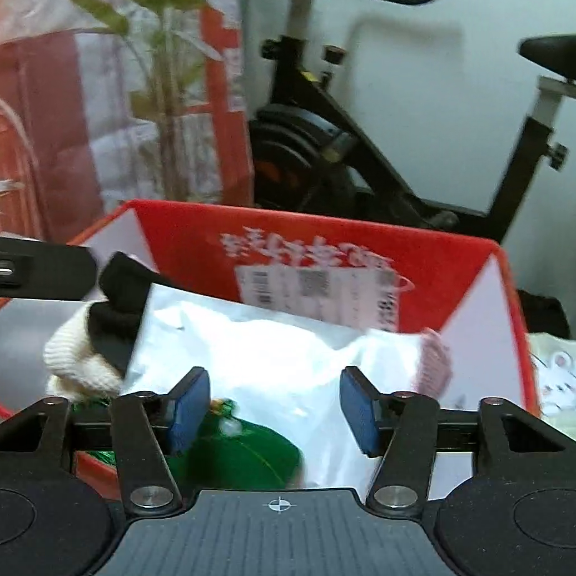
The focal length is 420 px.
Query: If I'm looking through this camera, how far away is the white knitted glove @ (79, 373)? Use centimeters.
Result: About 23.6 centimetres
